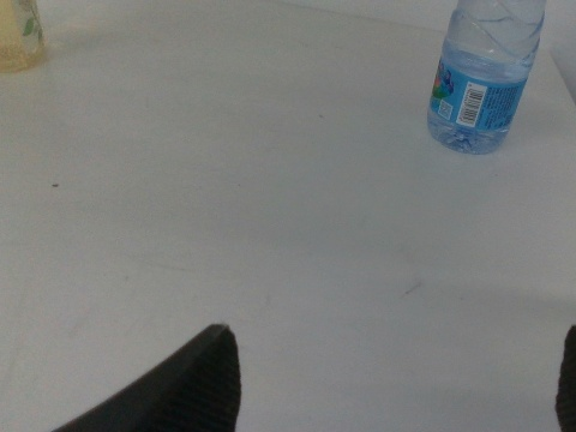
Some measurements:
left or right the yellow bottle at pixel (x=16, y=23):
left
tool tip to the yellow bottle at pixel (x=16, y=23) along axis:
30.9 centimetres
